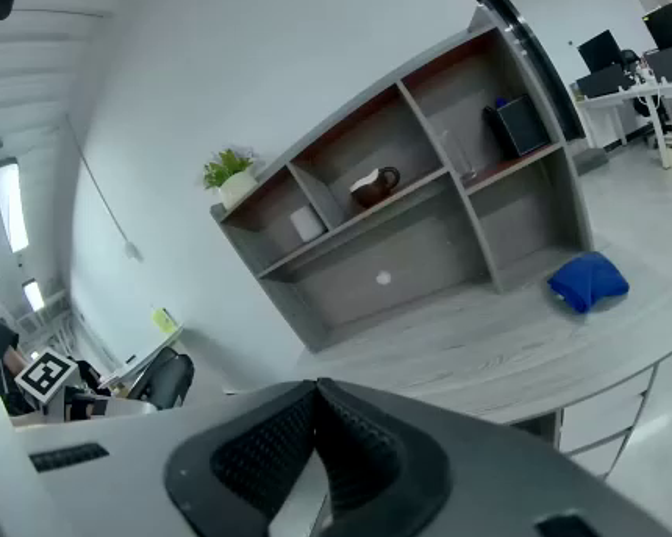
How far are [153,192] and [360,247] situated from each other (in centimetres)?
108.9

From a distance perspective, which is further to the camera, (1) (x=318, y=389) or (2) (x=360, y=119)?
(2) (x=360, y=119)

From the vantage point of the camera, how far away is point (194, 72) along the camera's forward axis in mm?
661

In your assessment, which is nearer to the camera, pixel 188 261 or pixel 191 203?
pixel 191 203

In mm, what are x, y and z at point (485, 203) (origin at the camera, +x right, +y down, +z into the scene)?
(405, -174, 573)

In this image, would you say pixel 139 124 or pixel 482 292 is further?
pixel 139 124

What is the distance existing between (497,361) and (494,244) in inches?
14.09

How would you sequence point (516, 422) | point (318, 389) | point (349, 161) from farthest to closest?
point (349, 161) > point (516, 422) > point (318, 389)

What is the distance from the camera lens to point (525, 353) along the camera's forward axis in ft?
1.179

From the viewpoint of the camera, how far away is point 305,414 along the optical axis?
0.306 ft

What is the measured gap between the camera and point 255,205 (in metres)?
0.778

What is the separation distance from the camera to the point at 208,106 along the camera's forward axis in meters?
0.709

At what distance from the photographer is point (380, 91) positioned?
0.425 meters

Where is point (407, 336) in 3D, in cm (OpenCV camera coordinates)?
(19.4, 18.4, 61.7)

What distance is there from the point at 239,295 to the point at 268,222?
468mm

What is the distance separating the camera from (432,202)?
2.037 feet

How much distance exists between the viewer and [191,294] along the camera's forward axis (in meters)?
1.220

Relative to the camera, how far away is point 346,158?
63.5 cm

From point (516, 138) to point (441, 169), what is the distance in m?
0.196

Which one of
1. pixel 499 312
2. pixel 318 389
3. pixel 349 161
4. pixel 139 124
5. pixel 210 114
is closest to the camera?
pixel 318 389

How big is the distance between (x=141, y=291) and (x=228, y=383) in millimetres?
955

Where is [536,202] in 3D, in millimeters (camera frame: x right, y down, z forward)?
(546, -178, 524)

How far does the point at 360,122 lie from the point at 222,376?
5.798 feet
